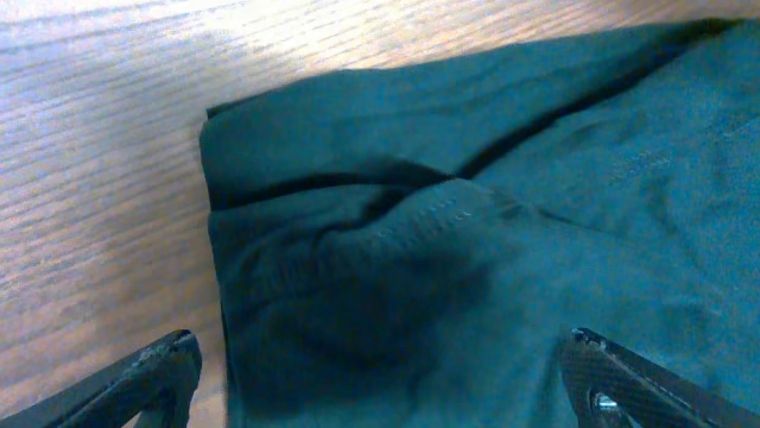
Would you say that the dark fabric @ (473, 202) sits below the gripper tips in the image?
No.
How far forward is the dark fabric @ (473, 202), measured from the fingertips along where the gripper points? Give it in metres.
About 0.065 metres.
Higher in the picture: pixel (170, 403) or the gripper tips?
The gripper tips are higher in the picture.
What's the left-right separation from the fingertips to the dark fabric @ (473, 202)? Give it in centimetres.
Probably 3.5 centimetres right.
